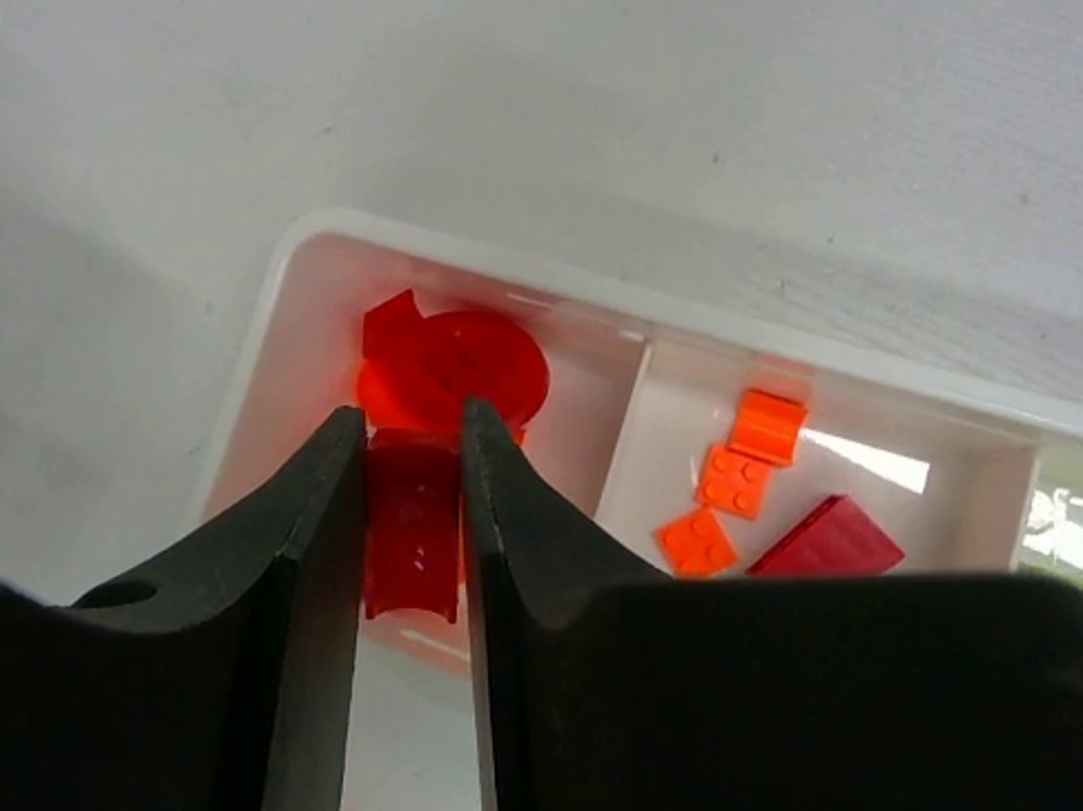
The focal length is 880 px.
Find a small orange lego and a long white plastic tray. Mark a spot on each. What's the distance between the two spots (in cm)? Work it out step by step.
Small orange lego: at (736, 480), depth ≈ 23.3 cm
Long white plastic tray: at (939, 451), depth ≈ 22.0 cm
Offset in the image plane ≈ 4.8 cm
Depth offset = 23.3 − 22.0 = 1.3 cm
Straight-line distance = √(offset in the image plane² + depth offset²) = √(4.8² + 1.3²) = 5.0 cm
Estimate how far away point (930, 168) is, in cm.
24.2
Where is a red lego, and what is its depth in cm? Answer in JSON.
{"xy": [834, 540], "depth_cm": 21.2}
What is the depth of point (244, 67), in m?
0.295
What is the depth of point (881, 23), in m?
0.252
